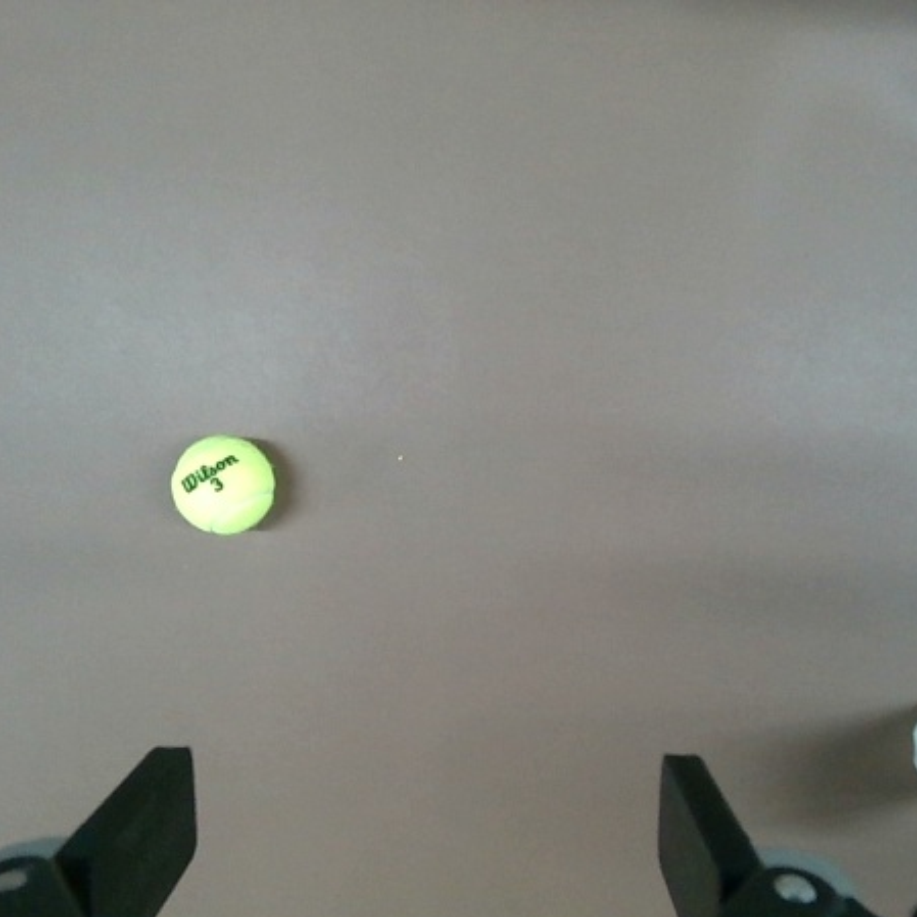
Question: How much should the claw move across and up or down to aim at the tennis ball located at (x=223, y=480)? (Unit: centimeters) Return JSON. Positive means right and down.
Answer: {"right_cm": -15.9, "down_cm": -4.2}

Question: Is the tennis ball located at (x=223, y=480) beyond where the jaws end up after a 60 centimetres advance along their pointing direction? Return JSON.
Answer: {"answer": false}

